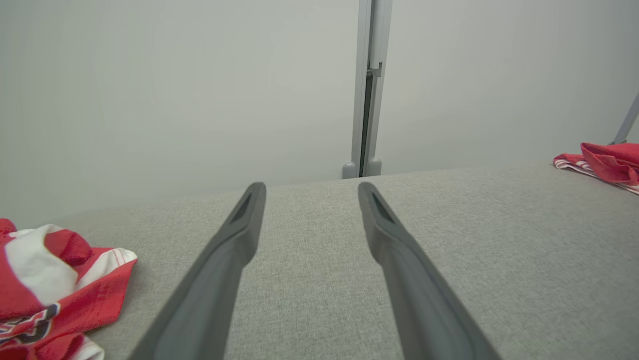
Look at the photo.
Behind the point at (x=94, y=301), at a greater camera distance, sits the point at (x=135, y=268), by 5.3 cm.
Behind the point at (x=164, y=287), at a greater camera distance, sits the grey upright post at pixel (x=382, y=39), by 37.3 cm.
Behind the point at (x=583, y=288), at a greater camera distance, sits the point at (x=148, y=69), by 32.5 cm.
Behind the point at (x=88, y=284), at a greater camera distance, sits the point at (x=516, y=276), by 3.0 cm.
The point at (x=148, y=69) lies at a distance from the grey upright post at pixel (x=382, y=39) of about 53.9 cm.
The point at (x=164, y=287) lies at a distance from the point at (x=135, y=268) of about 4.7 cm.
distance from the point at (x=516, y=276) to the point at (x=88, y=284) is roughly 34.1 cm
